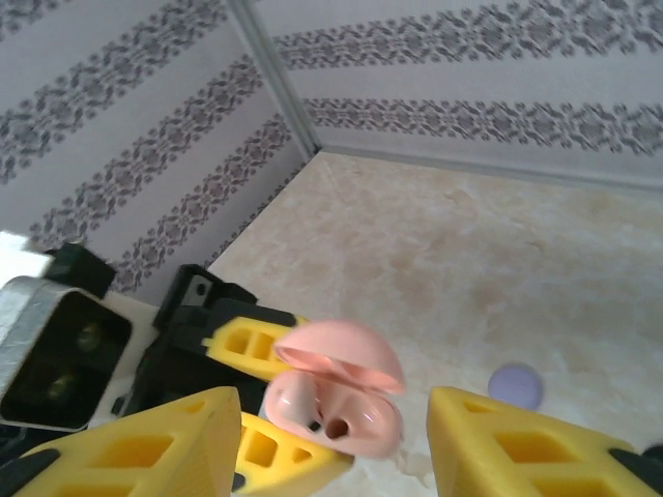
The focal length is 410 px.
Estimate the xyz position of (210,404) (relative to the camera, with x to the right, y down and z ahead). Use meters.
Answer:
(-0.024, 0.030, 0.080)

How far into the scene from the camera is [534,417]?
7.3cm

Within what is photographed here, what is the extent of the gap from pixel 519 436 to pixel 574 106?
574 millimetres

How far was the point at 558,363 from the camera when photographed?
42.2 cm

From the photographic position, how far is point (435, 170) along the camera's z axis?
706 millimetres

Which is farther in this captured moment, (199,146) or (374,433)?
(199,146)

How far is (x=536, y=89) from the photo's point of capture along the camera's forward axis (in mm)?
536

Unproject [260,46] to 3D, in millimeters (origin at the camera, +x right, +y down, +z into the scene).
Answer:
(-139, -405, 792)

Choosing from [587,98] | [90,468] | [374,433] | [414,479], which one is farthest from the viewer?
[587,98]

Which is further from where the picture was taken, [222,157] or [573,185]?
[222,157]

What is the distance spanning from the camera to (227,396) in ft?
0.279

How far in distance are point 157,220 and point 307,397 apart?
0.708 meters

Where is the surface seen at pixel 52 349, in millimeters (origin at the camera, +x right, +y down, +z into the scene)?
(-86, 30, 124)

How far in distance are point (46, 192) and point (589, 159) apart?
80.0 centimetres

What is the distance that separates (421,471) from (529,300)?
0.755 ft

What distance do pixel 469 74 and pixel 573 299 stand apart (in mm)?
341

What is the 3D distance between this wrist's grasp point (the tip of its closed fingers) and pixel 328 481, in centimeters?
7.2

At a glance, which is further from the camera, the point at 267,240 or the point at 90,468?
the point at 267,240

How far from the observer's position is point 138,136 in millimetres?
693

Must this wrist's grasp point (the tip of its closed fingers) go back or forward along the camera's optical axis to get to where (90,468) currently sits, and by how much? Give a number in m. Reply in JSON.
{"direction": "back", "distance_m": 0.033}

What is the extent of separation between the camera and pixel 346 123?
83.5 centimetres

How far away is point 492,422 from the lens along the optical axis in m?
0.072

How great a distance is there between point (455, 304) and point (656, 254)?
22.9cm

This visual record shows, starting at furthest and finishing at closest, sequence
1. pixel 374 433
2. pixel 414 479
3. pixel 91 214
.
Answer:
pixel 91 214, pixel 414 479, pixel 374 433

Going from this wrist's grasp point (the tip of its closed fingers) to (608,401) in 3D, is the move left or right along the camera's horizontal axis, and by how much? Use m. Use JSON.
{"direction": "right", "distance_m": 0.262}

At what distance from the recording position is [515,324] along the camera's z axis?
467 mm

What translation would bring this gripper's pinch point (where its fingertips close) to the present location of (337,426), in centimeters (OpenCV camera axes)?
(0.1, 2.3, 4.4)
